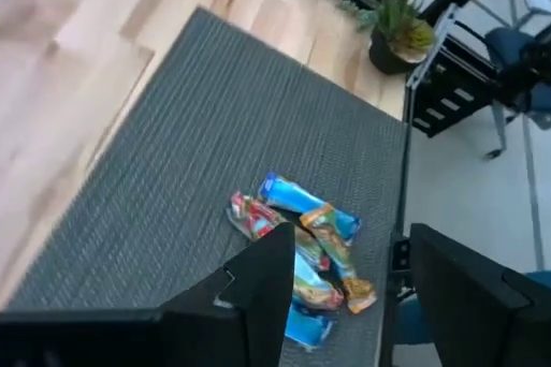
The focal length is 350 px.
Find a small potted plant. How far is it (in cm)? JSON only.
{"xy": [402, 34], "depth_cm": 53.6}
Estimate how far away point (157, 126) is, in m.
0.378
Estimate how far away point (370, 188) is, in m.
0.491
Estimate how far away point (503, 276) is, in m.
0.071
